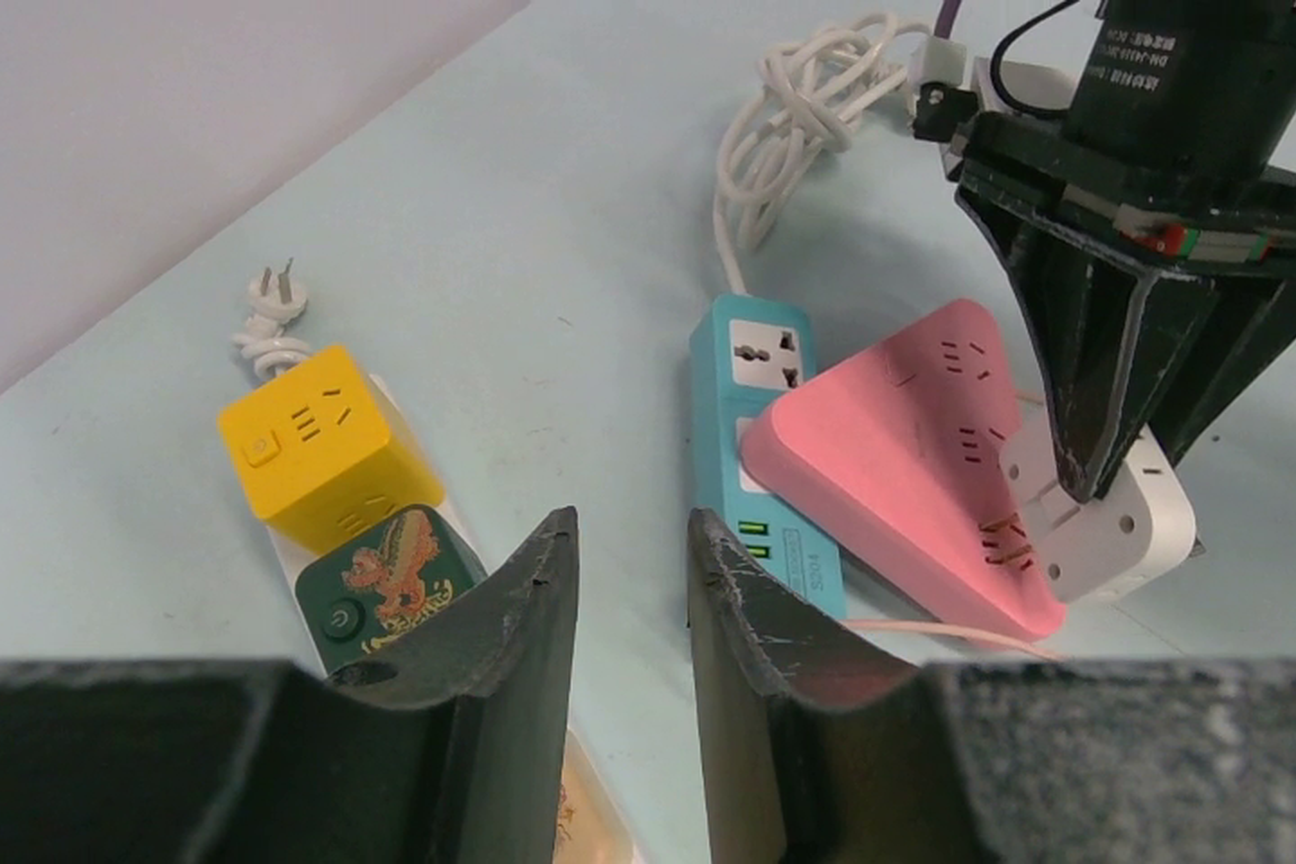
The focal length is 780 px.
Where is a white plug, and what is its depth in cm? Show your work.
Pixel: (287, 310)
Opposite edges: (235, 341), (306, 303)
Size in the image = √((306 - 235)² + (341 - 303)²) = 81 px
Actual size ≈ 4.4 cm
Depth = focal length · actual size / size in the image = 780 · 4.4 / 81 = 42.4 cm
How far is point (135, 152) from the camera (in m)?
0.439
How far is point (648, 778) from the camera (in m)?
0.307
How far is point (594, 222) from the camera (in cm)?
45.3
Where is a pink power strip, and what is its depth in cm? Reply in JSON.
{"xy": [873, 445], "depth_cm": 30.3}
